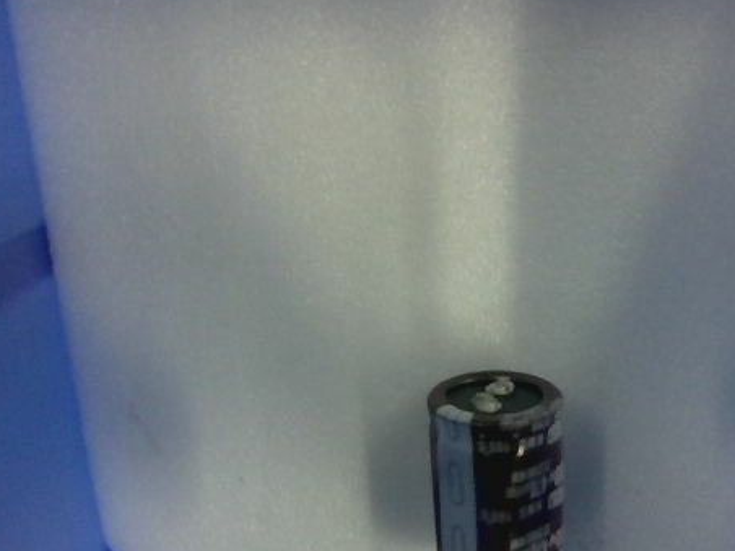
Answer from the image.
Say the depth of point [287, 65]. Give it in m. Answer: 0.180 m
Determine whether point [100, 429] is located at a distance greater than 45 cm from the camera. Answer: no
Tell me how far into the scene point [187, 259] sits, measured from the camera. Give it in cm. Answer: 19.0 cm
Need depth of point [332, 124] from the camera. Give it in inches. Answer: 7.2 in
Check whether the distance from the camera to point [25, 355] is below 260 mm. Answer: yes
